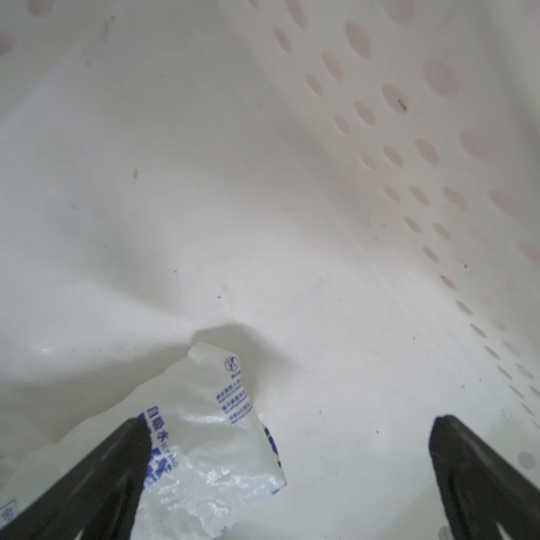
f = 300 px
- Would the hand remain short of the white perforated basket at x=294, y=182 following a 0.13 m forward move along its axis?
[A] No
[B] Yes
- [A]
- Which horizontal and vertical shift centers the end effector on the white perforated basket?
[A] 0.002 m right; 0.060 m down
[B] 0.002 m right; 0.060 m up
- [B]
